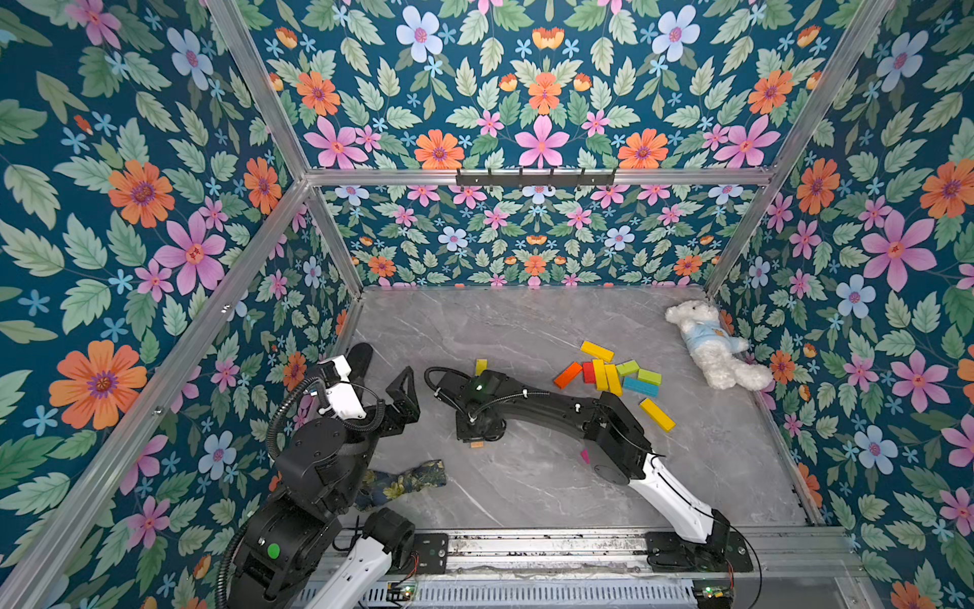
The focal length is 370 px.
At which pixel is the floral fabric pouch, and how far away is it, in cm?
(376, 488), 79.8 cm
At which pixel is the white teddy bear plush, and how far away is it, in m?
(708, 340), 0.985 m
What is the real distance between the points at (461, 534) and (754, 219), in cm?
109.4
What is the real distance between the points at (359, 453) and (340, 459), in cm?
7.4
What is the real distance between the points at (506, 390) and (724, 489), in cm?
57.6
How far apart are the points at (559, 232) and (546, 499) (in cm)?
72.2
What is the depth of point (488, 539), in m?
0.78
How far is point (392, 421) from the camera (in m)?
0.52
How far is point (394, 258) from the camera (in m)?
1.17
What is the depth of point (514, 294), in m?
1.22
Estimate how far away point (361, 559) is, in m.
0.61
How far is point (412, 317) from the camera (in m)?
1.15
